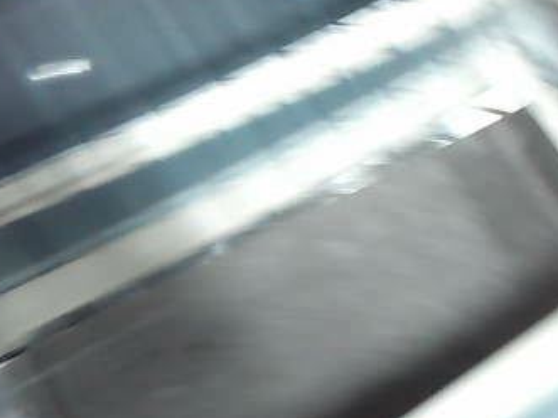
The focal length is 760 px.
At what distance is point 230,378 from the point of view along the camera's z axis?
0.969 ft

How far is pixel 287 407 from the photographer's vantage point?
294mm

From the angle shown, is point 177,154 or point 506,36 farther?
point 506,36

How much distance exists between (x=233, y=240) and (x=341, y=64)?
0.100 metres

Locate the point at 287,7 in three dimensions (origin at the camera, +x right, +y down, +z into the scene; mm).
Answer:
(4, -92, 365)

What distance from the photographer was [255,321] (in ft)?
1.003

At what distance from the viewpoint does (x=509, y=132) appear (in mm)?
358

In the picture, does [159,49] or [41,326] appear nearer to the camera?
[41,326]

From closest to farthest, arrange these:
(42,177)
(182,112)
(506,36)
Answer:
(42,177)
(182,112)
(506,36)

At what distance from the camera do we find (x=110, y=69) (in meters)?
0.339

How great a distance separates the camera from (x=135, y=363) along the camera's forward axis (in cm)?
29.3

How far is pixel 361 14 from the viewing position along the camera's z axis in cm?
36.9

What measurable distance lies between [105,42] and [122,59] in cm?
1.0

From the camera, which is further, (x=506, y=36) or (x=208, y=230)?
(x=506, y=36)

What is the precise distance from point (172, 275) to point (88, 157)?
0.196 feet

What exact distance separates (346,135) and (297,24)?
0.193ft

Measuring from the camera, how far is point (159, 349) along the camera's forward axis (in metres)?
0.296

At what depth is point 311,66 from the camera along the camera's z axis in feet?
1.162

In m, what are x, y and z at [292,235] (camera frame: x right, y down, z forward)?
(0.006, 0.011, 0.323)

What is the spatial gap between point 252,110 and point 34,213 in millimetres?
100

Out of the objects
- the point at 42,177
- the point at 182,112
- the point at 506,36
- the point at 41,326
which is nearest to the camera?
the point at 41,326

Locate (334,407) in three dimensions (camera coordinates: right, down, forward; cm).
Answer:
(2.2, 7.8, 29.6)

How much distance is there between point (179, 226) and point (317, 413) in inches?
3.71
